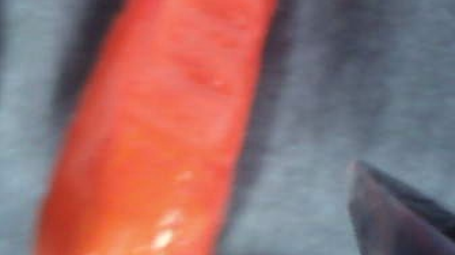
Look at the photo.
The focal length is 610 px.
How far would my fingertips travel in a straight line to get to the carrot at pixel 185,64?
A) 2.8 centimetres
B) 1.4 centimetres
A
